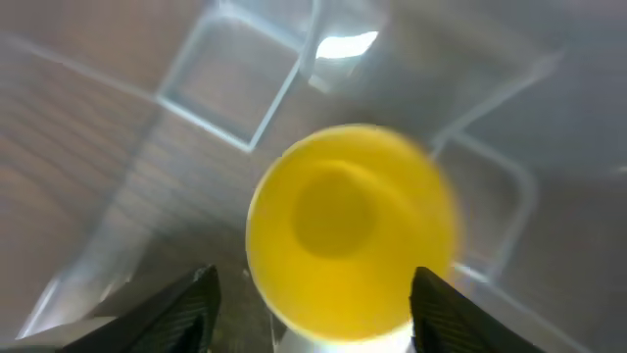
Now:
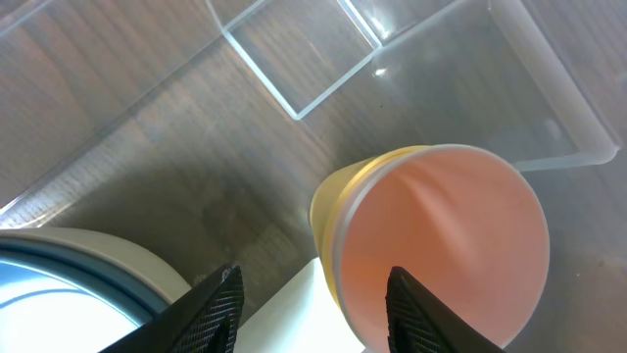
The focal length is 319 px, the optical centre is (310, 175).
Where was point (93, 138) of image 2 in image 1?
[86, 233]
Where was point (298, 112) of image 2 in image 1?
[249, 142]
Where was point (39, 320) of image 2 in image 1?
out of view
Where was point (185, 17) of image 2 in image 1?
[125, 100]
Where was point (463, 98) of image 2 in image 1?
[410, 63]
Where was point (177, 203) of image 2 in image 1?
[173, 264]
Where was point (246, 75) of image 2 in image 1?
[192, 129]
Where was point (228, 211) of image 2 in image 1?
[220, 256]
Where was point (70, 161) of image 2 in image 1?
[74, 258]
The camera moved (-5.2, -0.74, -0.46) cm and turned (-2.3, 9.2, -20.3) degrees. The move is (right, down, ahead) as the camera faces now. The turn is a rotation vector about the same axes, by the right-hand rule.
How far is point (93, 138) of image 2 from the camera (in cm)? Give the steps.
Same point in image 1: (86, 233)
Lens distortion: small
With the camera's turn undone = (86, 233) rotated by (2.3, -9.2, 20.3) degrees = (-5, 125)
Shift in x = -5 - 93 = -98 px
Pixels from centre = -5 - 310 = -315 px
Depth = (focal length · move right - pixels from centre · move ahead) / shift = (319 · (-5.2) - (-315) · (-0.46)) / (-98) = (-1658.8 - 144.9) / (-98) = -1803.7 / (-98) = 18.4 cm
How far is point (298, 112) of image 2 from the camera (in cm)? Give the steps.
Same point in image 1: (249, 142)
Lens distortion: small
With the camera's turn undone = (249, 142) rotated by (2.3, -9.2, 20.3) degrees = (213, 98)
Shift in x = 213 - 298 = -85 px
Pixels from centre = 213 - 310 = -97 px
Depth = (focal length · move right - pixels from centre · move ahead) / shift = (319 · (-5.2) - (-97) · (-0.46)) / (-85) = (-1658.8 - 44.62) / (-85) = -1703.42 / (-85) = 20.0 cm
